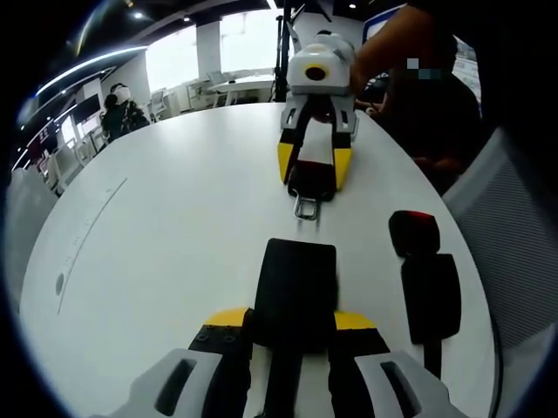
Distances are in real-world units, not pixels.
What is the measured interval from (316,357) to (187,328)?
9.8cm

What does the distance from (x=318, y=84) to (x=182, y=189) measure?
221 mm

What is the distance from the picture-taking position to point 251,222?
0.597 ft

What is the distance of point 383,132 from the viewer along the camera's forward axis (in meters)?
0.377

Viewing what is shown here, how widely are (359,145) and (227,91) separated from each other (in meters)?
1.849

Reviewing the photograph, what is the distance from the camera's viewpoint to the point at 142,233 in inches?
6.68

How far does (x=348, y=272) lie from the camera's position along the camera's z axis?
0.479ft

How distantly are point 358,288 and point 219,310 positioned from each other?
0.112 metres

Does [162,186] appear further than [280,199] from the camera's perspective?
Yes

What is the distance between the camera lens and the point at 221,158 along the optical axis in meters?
0.269

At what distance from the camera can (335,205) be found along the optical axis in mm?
198

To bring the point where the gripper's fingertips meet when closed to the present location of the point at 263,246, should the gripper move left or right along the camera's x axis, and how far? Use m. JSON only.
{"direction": "left", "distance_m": 0.024}

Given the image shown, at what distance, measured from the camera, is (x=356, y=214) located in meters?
0.190

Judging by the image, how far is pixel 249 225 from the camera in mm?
179

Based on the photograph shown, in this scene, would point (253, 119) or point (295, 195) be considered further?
point (253, 119)

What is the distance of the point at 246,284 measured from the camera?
0.139 metres

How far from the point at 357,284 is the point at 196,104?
16.770ft

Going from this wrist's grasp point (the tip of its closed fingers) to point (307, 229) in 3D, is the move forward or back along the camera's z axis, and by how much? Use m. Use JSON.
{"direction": "forward", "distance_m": 0.061}

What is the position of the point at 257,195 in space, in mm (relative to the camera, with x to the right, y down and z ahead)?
(-34, -30, 209)

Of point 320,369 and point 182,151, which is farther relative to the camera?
point 182,151

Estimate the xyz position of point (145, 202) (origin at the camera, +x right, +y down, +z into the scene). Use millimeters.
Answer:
(-202, -28, 205)

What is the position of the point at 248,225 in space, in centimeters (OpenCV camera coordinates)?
(-3.7, 0.3, 17.9)

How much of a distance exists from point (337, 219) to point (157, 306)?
193 millimetres

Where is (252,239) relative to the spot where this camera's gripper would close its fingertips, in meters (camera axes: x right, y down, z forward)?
(-0.035, -0.042, 0.052)

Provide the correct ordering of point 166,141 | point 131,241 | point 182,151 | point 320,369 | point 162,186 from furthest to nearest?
1. point 166,141
2. point 182,151
3. point 162,186
4. point 131,241
5. point 320,369

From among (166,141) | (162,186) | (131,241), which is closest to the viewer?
(131,241)

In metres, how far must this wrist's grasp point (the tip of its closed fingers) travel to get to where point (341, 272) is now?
0.055
